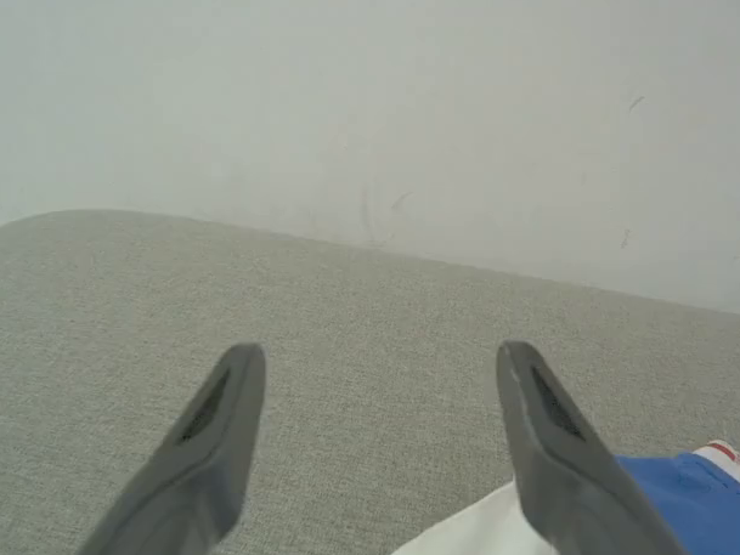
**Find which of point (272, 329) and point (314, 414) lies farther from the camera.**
Point (272, 329).

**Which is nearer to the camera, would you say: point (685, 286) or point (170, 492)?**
Point (170, 492).

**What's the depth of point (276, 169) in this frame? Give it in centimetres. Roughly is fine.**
63 cm.

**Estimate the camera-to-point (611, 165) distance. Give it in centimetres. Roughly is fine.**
55 cm.

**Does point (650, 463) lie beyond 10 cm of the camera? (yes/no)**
Yes.

